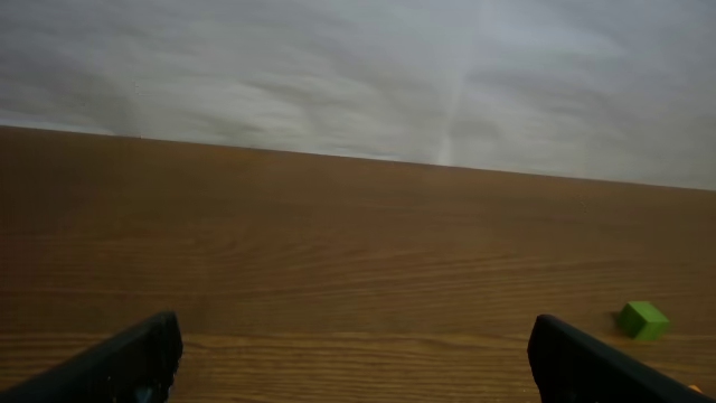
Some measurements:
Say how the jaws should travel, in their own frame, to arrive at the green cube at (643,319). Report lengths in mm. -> 273 millimeters right / 184 millimeters down / 209 millimeters forward
